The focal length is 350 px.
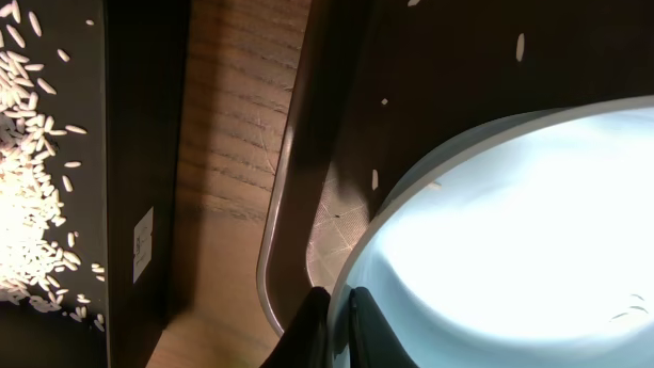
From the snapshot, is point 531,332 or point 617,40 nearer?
point 617,40

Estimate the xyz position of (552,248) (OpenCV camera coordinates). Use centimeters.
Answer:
(7.1, 2.0, 10.8)

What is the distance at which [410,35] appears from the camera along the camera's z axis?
92mm

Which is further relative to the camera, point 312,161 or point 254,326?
point 254,326

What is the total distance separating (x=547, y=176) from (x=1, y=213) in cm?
20.3

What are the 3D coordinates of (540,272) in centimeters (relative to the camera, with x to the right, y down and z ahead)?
(7.0, 2.9, 11.2)

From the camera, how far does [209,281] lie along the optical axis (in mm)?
145

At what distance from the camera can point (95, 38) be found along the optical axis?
0.354 ft

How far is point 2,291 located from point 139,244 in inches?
4.53

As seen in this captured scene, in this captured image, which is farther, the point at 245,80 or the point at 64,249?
the point at 64,249

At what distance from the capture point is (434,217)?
0.11 meters

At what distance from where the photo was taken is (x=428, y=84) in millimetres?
97

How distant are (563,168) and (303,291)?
0.318 feet

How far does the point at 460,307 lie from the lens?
122mm

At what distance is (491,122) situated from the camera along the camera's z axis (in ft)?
0.32

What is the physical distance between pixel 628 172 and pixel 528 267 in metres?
0.04

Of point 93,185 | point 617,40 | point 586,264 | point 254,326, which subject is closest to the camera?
point 617,40

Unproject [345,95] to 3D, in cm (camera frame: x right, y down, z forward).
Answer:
(0.5, -2.6, 10.2)

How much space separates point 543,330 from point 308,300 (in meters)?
0.09

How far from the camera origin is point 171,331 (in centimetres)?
16.4

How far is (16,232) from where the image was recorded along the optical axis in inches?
5.79

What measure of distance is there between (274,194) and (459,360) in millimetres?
91

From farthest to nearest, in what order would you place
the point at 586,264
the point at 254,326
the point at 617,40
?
the point at 254,326
the point at 586,264
the point at 617,40
